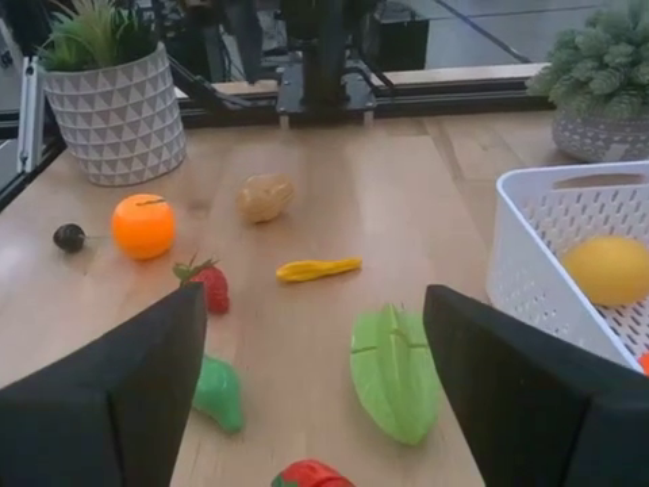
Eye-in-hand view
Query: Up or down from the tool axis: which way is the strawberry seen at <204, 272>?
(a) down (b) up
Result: a
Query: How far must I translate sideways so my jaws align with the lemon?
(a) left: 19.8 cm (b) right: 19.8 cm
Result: b
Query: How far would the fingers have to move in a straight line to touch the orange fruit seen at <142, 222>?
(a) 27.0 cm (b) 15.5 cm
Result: a
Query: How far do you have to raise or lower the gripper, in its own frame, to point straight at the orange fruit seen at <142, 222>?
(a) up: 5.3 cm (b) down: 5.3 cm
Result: b
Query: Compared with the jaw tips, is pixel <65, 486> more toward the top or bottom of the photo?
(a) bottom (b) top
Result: a
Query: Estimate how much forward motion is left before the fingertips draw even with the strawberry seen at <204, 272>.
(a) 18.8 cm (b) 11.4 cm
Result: a
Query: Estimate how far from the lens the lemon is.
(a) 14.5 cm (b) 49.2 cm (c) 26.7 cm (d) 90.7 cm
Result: c
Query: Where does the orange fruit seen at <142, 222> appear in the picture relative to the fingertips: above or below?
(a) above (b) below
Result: a
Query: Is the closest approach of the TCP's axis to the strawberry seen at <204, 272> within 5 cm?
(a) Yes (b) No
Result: b
